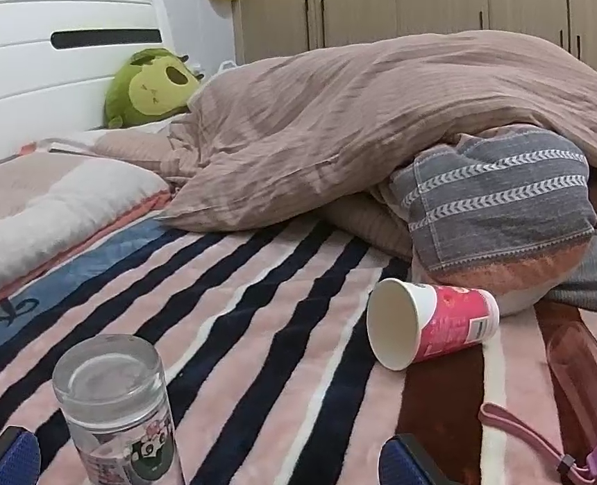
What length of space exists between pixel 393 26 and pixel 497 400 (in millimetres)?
1997

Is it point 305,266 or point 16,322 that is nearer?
point 16,322

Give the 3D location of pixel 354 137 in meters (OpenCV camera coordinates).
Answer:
(0.085, -0.153, 0.610)

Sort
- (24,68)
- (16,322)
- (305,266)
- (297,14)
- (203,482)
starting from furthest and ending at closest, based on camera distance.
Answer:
(297,14) > (24,68) > (305,266) > (16,322) > (203,482)

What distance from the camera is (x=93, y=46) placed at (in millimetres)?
1103

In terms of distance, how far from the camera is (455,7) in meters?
1.75

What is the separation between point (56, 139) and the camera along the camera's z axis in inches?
33.48

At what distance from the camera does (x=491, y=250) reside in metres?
0.45

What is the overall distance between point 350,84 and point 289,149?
156mm

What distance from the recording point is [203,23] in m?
1.87

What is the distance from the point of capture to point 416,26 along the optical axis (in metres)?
1.86

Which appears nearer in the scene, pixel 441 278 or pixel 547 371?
pixel 547 371

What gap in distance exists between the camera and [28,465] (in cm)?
8.5

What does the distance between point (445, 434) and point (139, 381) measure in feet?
0.81

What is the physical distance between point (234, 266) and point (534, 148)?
426 millimetres

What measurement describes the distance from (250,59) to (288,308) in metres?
2.06

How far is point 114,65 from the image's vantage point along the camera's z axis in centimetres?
119.8

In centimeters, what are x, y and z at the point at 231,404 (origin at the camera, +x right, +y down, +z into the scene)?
(-5.4, 13.6, 33.9)

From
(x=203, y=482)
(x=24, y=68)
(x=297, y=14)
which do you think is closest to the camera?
(x=203, y=482)

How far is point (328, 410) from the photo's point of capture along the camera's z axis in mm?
334

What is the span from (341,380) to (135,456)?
0.726 ft

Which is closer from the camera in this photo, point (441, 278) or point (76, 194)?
point (441, 278)

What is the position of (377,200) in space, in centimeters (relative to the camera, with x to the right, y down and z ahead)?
(12.8, -6.9, 67.5)
